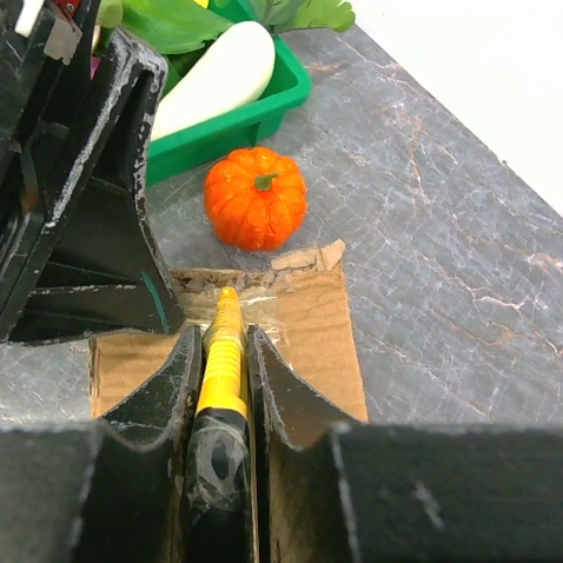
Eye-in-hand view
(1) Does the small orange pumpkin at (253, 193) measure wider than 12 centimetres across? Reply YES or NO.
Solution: NO
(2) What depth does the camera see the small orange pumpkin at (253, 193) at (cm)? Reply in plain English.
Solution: From the viewpoint of this photo, the small orange pumpkin at (253, 193) is 33.0 centimetres away.
